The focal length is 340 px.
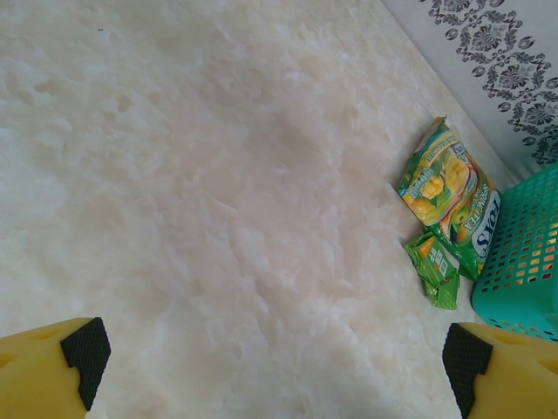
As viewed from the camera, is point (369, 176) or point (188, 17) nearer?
point (188, 17)

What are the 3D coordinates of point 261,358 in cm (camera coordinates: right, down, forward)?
(-0.8, 11.0, 25.8)

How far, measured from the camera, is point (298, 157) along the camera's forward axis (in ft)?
1.054

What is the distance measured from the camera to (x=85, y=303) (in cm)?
21.3

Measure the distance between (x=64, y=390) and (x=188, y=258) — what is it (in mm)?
172

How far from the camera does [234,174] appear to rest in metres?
0.285

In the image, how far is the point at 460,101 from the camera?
0.479 m

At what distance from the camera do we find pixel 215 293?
0.254 metres

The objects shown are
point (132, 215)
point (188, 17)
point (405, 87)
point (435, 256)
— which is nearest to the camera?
point (132, 215)

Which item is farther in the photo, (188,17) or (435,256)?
(435,256)

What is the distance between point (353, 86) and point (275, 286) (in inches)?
9.55

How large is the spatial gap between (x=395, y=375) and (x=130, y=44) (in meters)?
0.364

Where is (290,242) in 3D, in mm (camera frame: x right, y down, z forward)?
(15, 26, 295)

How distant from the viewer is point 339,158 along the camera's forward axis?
0.345m

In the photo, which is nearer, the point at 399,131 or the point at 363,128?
the point at 363,128

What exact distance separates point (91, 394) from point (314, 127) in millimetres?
297

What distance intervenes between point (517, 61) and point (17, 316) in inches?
21.64

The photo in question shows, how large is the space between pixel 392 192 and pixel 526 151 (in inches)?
10.00

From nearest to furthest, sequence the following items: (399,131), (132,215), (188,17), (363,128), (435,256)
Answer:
(132,215) → (188,17) → (435,256) → (363,128) → (399,131)

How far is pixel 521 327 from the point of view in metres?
0.338

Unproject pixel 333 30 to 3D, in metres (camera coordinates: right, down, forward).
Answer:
(0.069, -0.207, 0.390)

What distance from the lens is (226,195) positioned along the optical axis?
0.908 feet

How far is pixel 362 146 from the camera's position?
1.197ft
